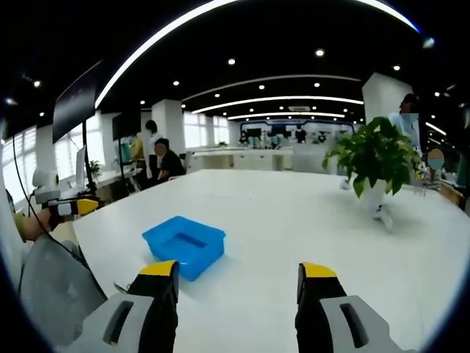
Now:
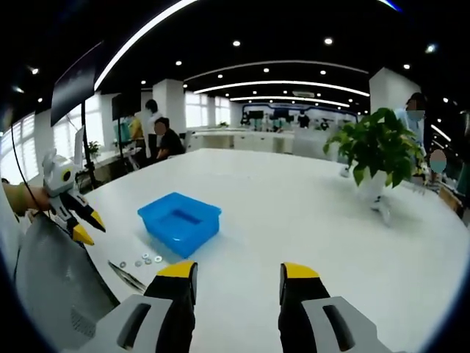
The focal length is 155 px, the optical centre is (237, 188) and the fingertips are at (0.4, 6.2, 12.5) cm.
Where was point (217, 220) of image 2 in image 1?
[222, 243]
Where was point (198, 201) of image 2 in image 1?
[202, 225]
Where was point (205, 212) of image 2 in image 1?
[209, 236]
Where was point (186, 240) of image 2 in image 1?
[192, 263]
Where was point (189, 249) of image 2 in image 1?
[195, 272]
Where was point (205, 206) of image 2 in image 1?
[210, 229]
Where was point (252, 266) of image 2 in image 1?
[259, 285]
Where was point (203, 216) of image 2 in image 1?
[208, 239]
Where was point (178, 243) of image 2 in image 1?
[185, 267]
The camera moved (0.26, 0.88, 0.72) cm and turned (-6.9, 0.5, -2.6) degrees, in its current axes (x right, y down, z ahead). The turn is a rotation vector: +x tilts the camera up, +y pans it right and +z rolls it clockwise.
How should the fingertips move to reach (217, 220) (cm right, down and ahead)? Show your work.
In image 1: (222, 243)
Lens distortion: small
With the camera's turn undone = (222, 243) rotated by (6.9, -0.5, 2.6) degrees = (219, 222)
Shift in x = 219 - 217 = 2 px, too small to triangulate
Depth by eye ≈ 30.8 cm
Right of the camera ≈ -4.0 cm
Down from the camera ≈ 6.6 cm
From the fingertips = (right, down, depth) - fingertips = (-4.0, 6.6, 30.8) - (0.4, 6.2, 12.5) = (-4.4, 0.4, 18.3) cm
Between the fingers? no
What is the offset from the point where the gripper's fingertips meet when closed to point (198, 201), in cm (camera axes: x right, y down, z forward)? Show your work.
In image 1: (202, 225)
Lens distortion: small
With the camera's turn undone = (202, 225) rotated by (6.9, -0.5, 2.6) degrees = (200, 204)
Shift in y = 204 - 201 = 3 px, too small to triangulate
Depth by eye ≈ 34.6 cm
Right of the camera = (x - centre x) · depth / focal length = (198 - 237) · 34.6 / 155 = -8.7 cm
Down from the camera = (y - centre y) · depth / focal length = (201 - 188) · 34.6 / 155 = 2.9 cm
From the fingertips = (right, down, depth) - fingertips = (-8.7, 2.9, 34.6) - (0.4, 6.2, 12.5) = (-9.1, -3.3, 22.1) cm
Between the fingers? no
